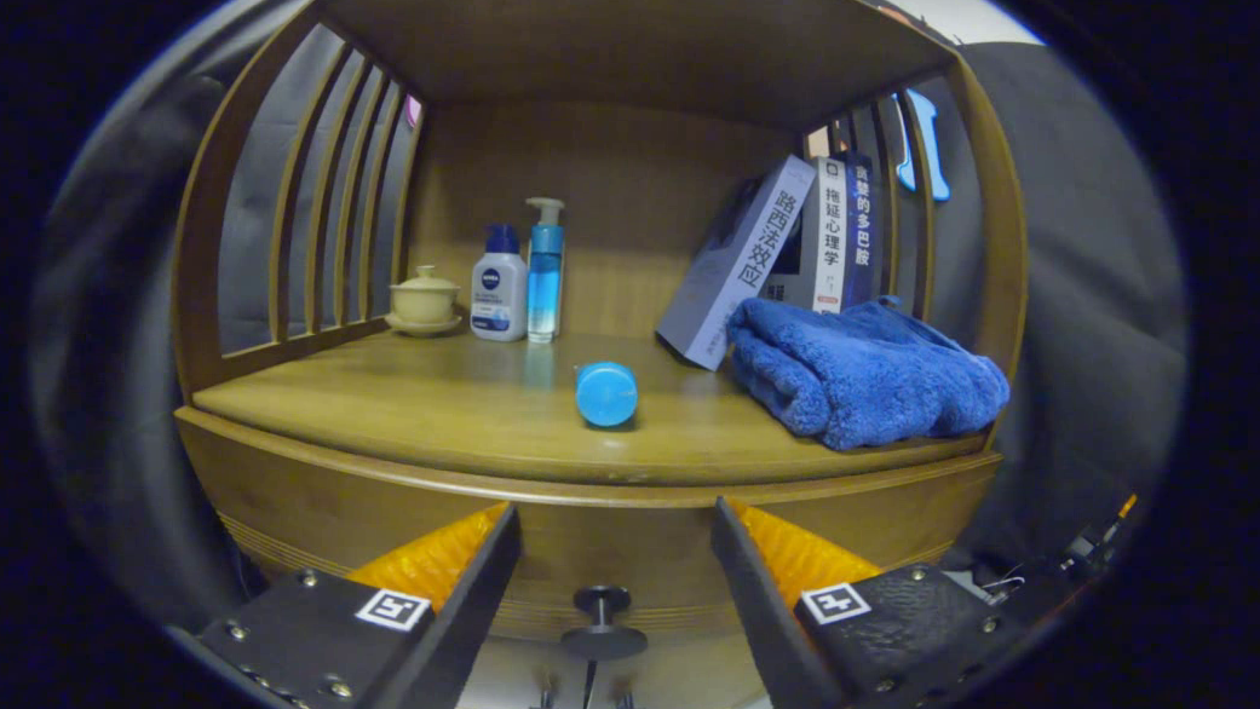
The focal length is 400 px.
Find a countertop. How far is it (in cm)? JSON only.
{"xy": [462, 416], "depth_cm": 19.8}
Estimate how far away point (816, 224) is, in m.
0.330
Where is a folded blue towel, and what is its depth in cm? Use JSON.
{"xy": [862, 374], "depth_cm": 17.5}
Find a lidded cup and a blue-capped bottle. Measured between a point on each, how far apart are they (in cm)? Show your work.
Lidded cup: at (424, 301), depth: about 38.5 cm
Blue-capped bottle: at (609, 393), depth: about 19.5 cm
Gap in the image plane: about 22.3 cm
Depth gap = 38.5 - 19.5 = 19.0 cm
Total distance = sqrt(gap in the image plane^2 + depth gap^2) = sqrt(22.3^2 + 19.0^2) = 29.3 cm
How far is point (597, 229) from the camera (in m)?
0.482
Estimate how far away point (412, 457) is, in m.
0.156
